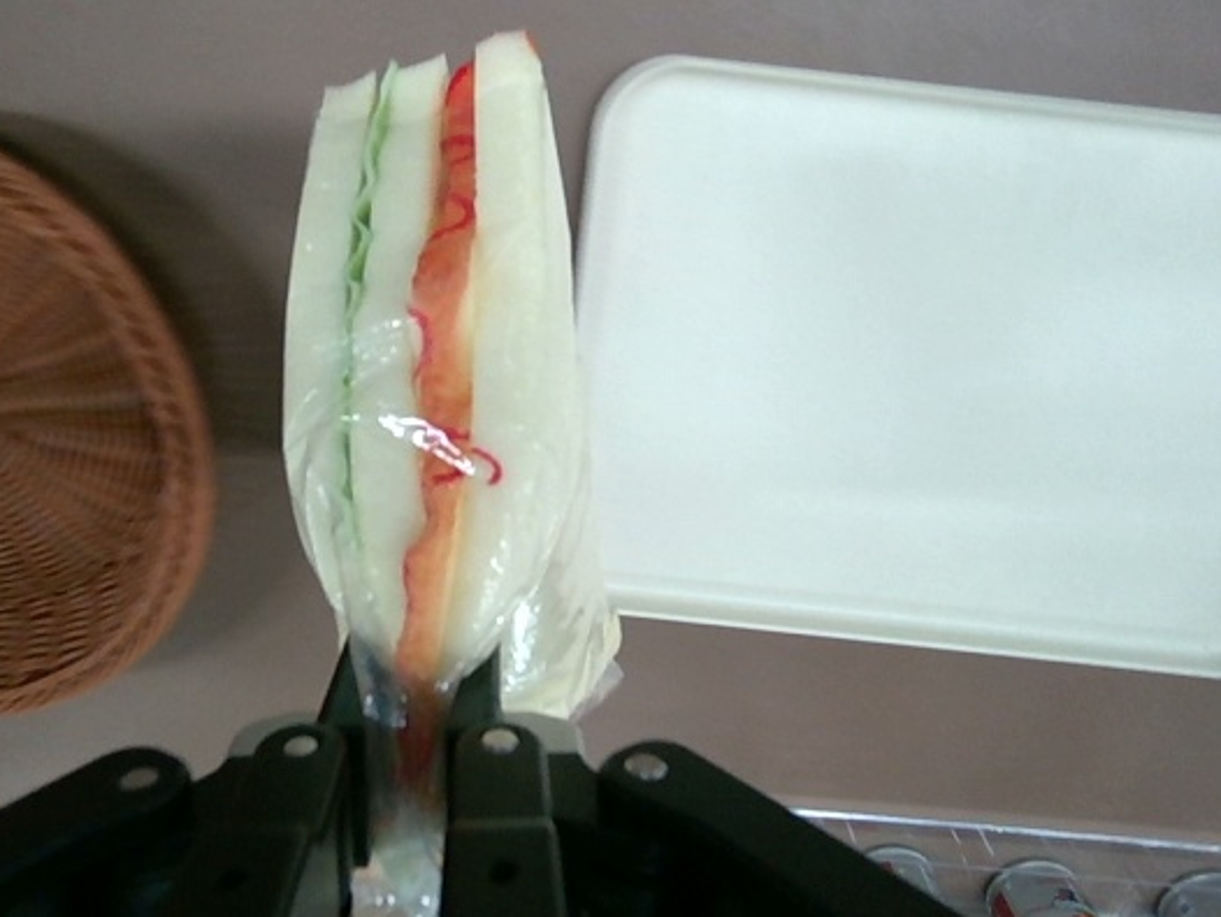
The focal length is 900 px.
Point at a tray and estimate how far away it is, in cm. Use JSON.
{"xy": [948, 367], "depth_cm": 41.3}
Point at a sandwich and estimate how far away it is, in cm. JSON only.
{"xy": [432, 391], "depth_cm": 15.1}
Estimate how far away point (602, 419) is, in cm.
42.7
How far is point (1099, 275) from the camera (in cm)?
39.5
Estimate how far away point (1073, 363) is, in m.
0.410
